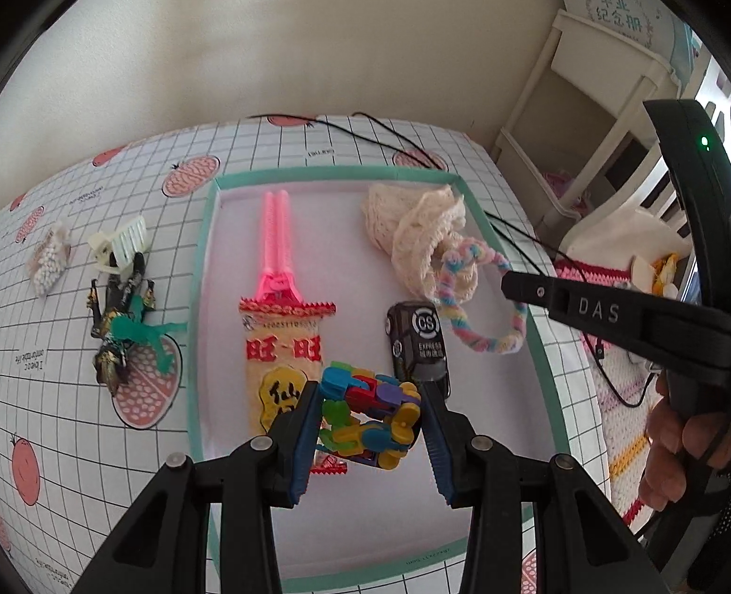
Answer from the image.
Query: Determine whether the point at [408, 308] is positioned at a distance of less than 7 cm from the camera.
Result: No
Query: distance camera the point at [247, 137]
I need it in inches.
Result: 11.5 in
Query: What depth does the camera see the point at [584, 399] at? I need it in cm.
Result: 19.5 cm
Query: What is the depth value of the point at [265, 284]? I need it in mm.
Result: 173 mm
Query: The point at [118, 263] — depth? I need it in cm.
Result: 15.8 cm
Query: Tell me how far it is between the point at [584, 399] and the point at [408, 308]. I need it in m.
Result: 0.192 m
